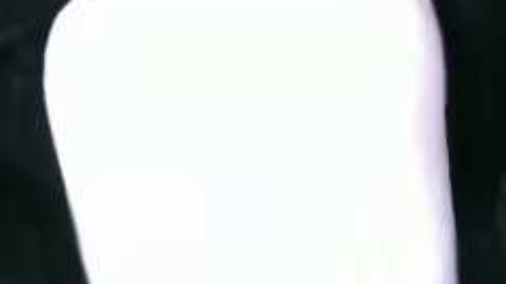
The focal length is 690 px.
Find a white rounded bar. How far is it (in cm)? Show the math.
Position in the image: (257, 66)
Edges: (77, 232), (448, 161)
Apparent size = sqrt((448 - 77)^2 + (232 - 161)^2) = 378 px
Physical size: about 5.9 cm
Distance = focal length * physical size / apparent size = 690 * 5.9 / 378 = 10.8 cm
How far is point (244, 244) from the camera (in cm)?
10.5
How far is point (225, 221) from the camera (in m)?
0.105
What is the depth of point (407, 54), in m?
0.096
